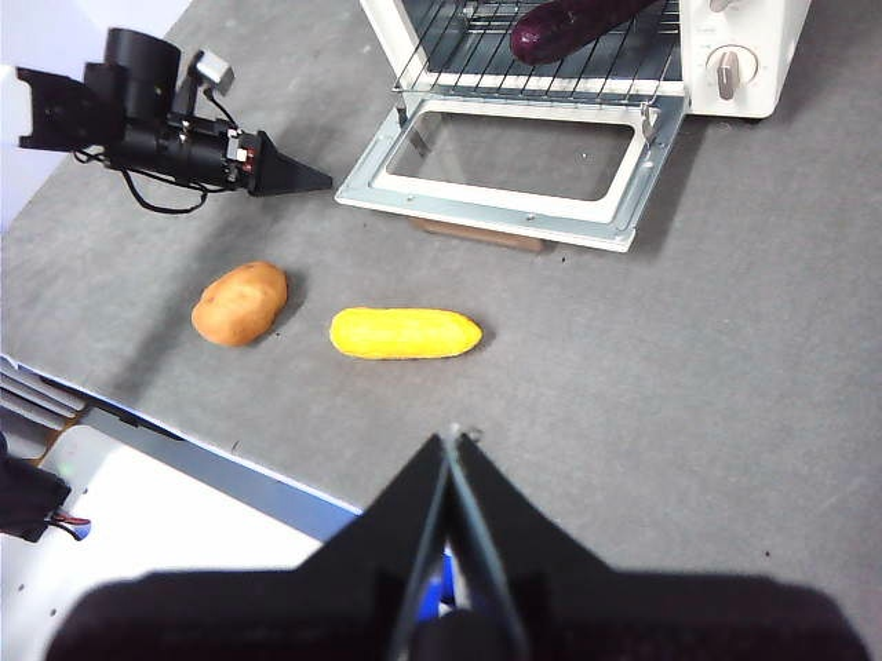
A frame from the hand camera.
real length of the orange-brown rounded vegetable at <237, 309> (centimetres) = 9.2
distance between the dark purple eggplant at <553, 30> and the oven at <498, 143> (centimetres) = 14.3
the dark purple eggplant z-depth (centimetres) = 50.2
